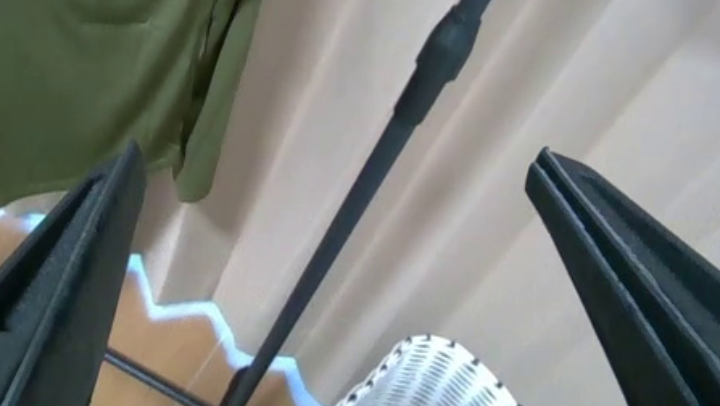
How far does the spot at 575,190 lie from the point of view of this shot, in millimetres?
~175mm

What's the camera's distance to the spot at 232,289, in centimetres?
~96.0cm

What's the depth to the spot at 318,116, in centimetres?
~76.8cm

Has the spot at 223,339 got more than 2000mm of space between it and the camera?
no

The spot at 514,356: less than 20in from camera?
no

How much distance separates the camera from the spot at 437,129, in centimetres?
~75.7cm

